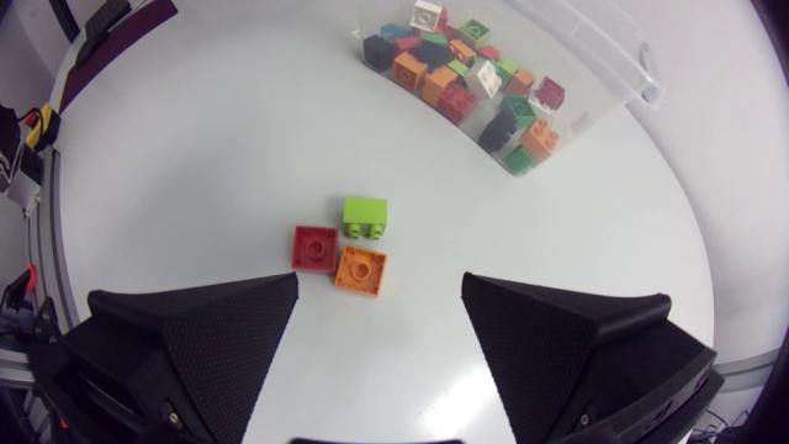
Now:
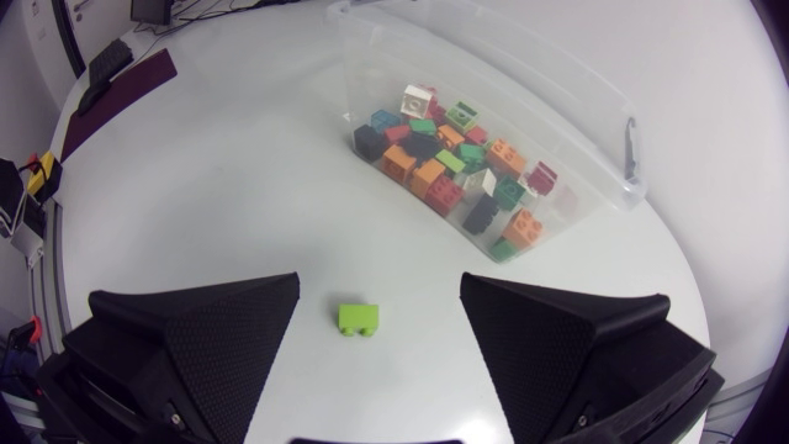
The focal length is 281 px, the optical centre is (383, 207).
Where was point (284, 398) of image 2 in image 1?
hidden
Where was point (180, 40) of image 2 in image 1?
out of view
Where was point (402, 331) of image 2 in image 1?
[413, 238]
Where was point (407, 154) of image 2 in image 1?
[418, 61]
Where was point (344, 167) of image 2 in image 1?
[353, 77]
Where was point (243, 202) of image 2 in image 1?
[247, 114]
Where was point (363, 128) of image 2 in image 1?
[372, 38]
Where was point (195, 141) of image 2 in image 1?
[198, 65]
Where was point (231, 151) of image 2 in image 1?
[235, 69]
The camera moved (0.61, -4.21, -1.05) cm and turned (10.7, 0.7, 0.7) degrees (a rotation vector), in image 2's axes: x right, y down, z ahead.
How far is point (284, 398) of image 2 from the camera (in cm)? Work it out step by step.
Same point in image 1: hidden, so can't triangulate
Depth ≈ 18.8 cm
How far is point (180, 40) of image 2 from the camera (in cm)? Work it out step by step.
Same point in image 1: out of view, so can't triangulate
Depth ≈ 52.7 cm
